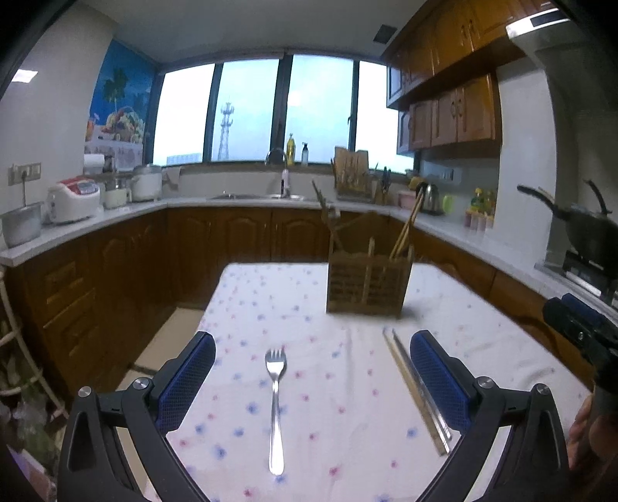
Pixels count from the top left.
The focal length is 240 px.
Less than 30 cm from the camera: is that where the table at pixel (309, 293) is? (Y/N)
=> N
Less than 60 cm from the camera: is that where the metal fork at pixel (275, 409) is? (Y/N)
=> Y
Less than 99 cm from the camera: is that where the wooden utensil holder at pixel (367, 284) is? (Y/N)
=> Y
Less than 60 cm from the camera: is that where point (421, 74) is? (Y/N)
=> N
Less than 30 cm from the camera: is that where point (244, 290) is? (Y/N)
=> N
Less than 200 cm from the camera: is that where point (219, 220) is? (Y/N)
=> Y
